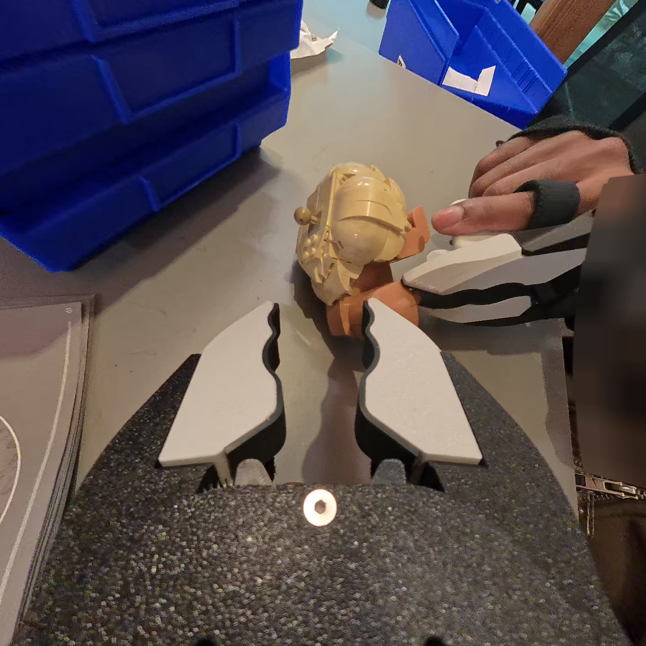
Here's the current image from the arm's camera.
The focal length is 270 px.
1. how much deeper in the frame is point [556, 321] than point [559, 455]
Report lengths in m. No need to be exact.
Approximately 0.06 metres.
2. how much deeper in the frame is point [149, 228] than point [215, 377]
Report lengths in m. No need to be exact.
Approximately 0.10 metres.
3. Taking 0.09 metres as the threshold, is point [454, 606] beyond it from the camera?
no
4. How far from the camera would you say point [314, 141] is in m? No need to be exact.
Looks like 0.27 metres.
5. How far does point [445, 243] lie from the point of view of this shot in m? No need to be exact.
The camera is 0.26 metres from point [445, 243].
